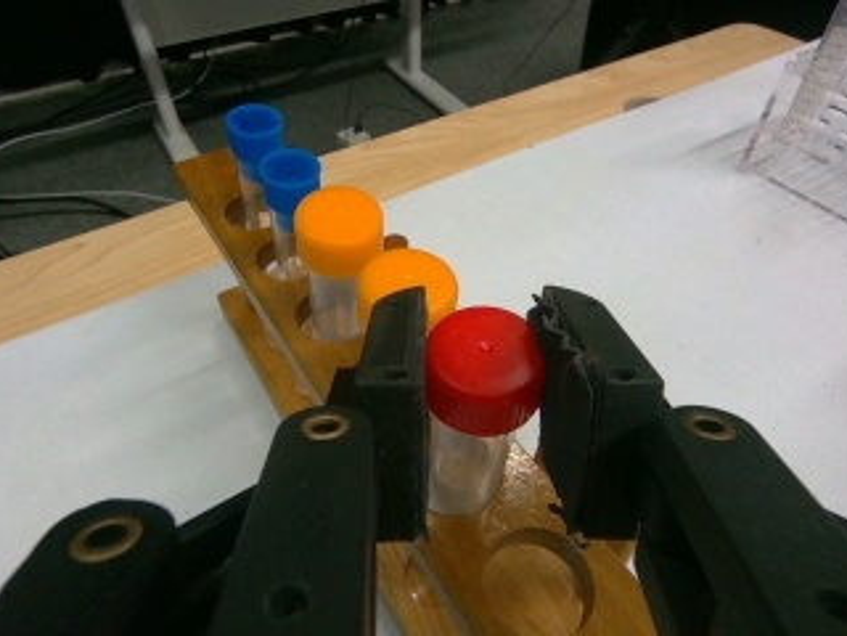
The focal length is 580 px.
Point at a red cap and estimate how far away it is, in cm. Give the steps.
Position in the image: (485, 364)
Edge pixels: (485, 308), (485, 435)
Apparent size = 435 - 308 = 127 px
Real size: about 2.1 cm
Distance = focal length * real size / apparent size = 580 * 2.1 / 127 = 9.6 cm
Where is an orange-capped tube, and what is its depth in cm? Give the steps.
Position in the image: (340, 210)
Edge pixels: (340, 186), (340, 337)
Apparent size = 337 - 186 = 151 px
Real size: about 3.8 cm
Distance = focal length * real size / apparent size = 580 * 3.8 / 151 = 14.6 cm
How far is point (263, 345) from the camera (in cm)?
24.4
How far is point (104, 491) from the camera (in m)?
0.218
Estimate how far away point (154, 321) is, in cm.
28.1
